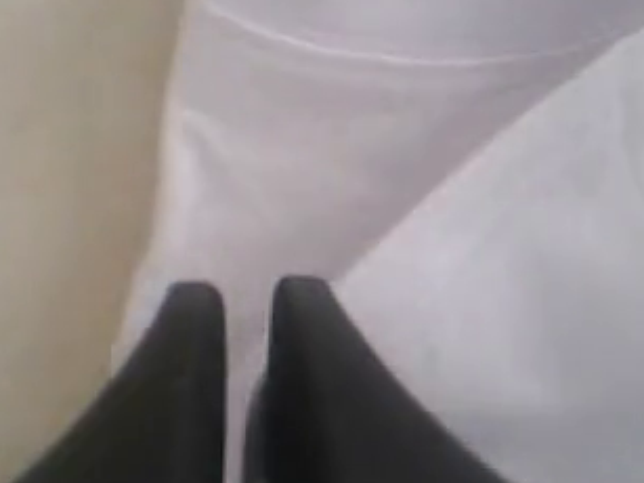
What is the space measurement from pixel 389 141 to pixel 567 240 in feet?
0.130

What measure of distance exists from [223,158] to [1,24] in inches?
1.96

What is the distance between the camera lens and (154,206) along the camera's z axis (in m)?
0.204

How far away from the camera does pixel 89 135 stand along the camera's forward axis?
200 millimetres

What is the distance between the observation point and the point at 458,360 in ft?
0.662

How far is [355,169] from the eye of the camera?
0.202 m

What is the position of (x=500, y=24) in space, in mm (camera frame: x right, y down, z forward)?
(34, -42, 199)

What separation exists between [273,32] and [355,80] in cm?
1.8

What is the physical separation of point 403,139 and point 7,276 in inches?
3.27

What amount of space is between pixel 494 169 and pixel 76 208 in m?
0.082

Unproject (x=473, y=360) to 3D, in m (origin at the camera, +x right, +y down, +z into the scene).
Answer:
(0.029, 0.022, 0.203)

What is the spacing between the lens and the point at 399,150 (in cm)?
20.2

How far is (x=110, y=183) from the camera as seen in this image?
0.665 ft

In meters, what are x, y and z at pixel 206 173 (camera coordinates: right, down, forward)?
(-0.023, -0.013, 0.201)

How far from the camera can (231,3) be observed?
0.636ft

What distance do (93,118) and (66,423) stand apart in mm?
63

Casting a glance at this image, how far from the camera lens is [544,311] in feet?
0.677

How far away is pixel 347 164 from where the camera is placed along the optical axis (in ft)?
0.661
